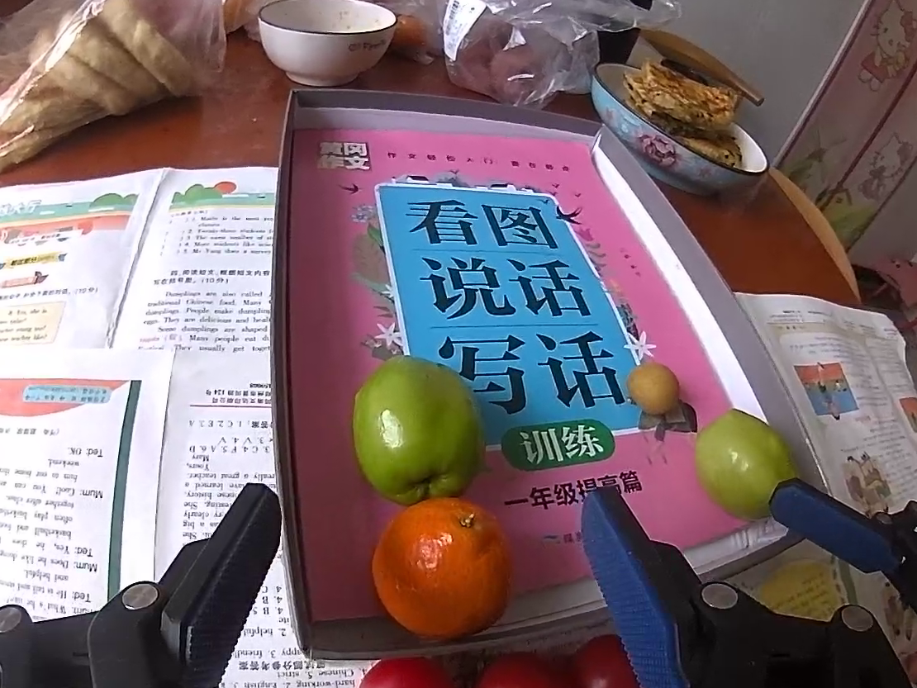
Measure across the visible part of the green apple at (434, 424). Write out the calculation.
True span ≈ 4.1 cm
Edges: (353, 441), (480, 415)
Span in pixels = sqrt((480 - 353)^2 + (441 - 415)^2) = 130 px
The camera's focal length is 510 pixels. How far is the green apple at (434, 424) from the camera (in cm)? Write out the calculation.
Distance from the camera = focal length * true span / span in pixels = 510 * 4.1 / 130 = 16.1 cm
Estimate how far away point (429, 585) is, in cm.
12.4
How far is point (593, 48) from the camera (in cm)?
39.7
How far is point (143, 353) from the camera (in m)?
0.20
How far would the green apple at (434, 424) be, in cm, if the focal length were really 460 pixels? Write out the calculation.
Distance from the camera = focal length * true span / span in pixels = 460 * 4.1 / 130 = 14.5 cm
